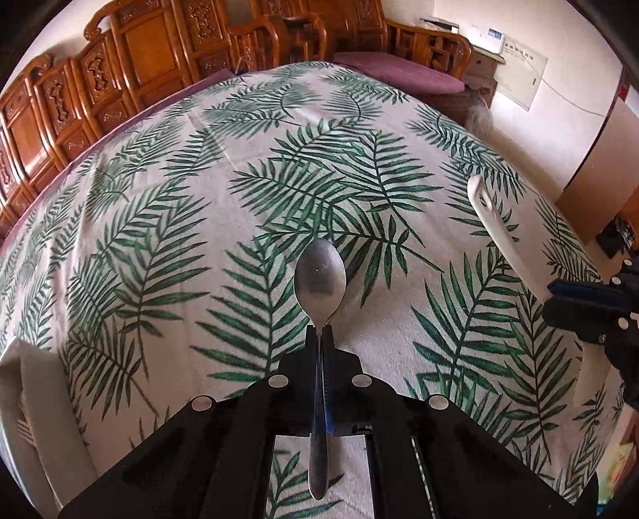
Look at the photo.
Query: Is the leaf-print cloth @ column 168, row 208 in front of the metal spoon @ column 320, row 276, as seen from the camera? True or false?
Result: False
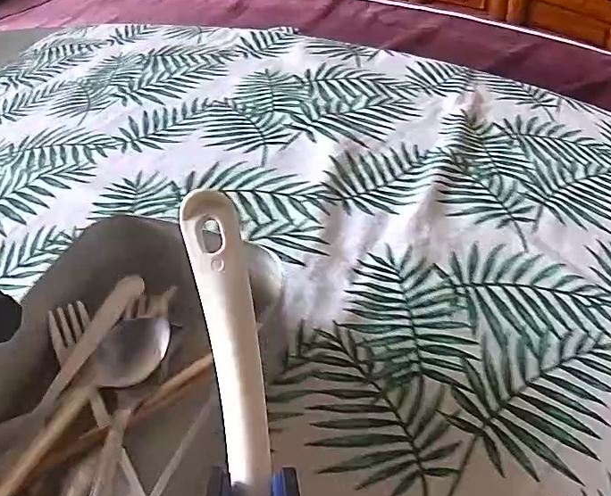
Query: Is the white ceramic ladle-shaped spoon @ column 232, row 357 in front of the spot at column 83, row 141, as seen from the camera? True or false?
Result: True
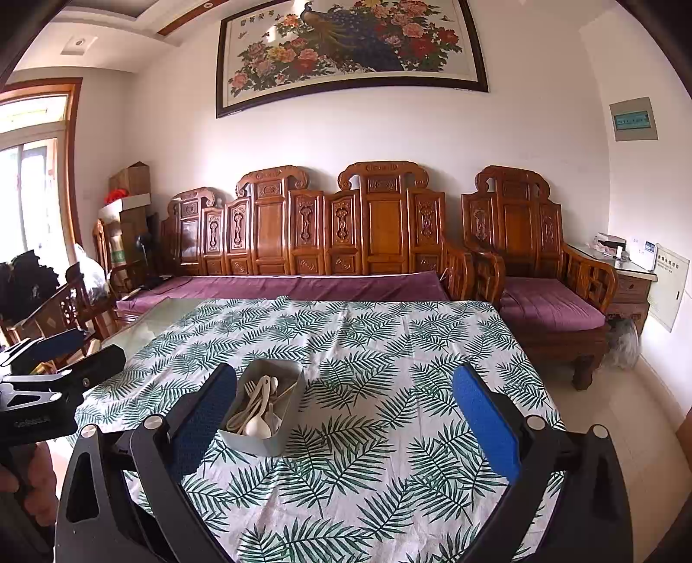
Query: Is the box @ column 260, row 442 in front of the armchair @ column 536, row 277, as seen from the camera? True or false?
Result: True
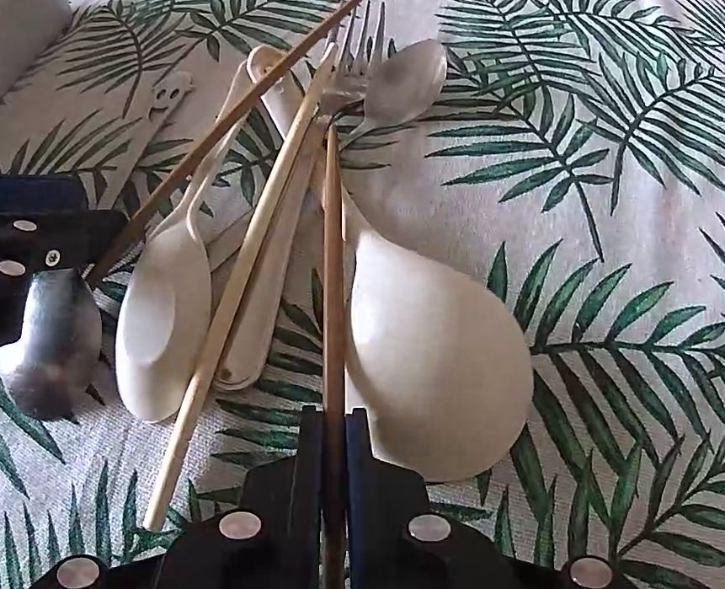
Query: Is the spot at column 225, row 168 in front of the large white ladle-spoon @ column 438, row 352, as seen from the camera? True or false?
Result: False
